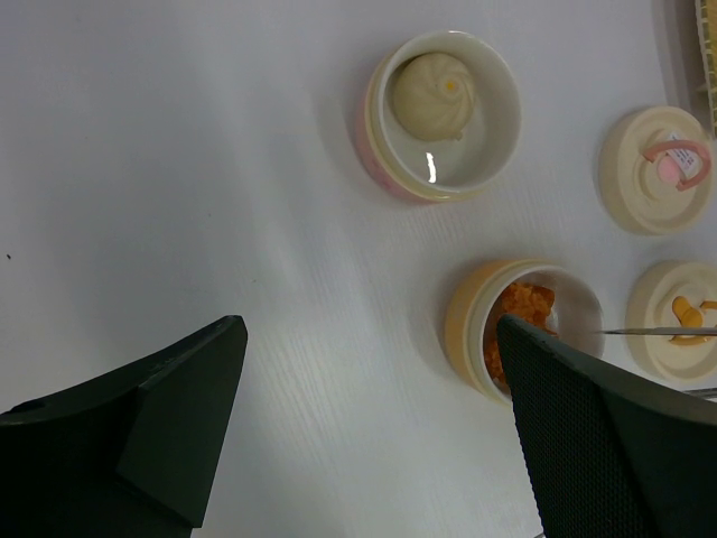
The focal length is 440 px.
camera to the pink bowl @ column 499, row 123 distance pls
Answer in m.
Roughly 0.32 metres
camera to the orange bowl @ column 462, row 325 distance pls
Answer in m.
Roughly 0.32 metres
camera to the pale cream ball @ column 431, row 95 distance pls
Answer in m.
Roughly 0.29 metres
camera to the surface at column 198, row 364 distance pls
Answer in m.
Roughly 0.11 metres
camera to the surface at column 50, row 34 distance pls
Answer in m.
Roughly 0.27 metres
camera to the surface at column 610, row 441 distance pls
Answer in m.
Roughly 0.08 metres
